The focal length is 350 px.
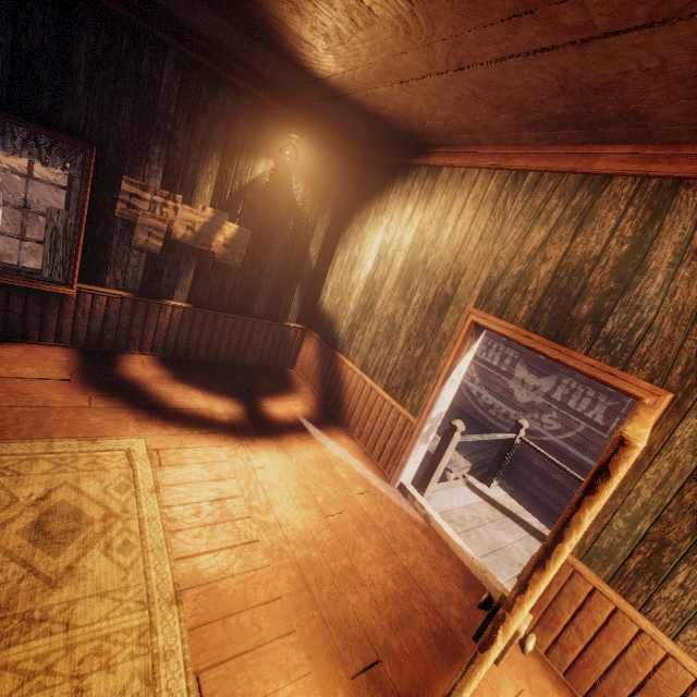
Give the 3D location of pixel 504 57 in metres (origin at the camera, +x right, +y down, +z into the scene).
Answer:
(1.03, -1.93, 2.31)

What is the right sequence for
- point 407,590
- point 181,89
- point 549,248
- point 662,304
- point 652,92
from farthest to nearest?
point 181,89
point 549,248
point 407,590
point 662,304
point 652,92

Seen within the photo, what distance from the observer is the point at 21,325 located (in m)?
4.18

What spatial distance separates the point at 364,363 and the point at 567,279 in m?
2.75

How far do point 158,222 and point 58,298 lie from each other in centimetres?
151

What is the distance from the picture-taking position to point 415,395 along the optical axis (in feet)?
13.9

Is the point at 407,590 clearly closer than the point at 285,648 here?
No

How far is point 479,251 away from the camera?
3.79 meters

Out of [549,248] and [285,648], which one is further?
[549,248]

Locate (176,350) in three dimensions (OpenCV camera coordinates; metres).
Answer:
(-2.60, 0.02, 5.29)

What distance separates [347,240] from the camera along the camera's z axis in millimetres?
5762

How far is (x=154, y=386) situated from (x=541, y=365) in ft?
27.5

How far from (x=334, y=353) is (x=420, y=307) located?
1.78m

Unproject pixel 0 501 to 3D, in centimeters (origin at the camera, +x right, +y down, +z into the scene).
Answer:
(-241, 106, 242)

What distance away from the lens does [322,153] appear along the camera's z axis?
5.21 meters

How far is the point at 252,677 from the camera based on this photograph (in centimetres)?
204

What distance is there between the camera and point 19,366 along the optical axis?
12.5 ft

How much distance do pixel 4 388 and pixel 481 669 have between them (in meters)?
4.58

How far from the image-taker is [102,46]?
3.60 metres

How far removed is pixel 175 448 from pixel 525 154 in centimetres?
457

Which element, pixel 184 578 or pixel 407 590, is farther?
pixel 407 590

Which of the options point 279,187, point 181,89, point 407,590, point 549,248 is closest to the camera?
point 407,590

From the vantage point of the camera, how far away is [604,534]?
265cm
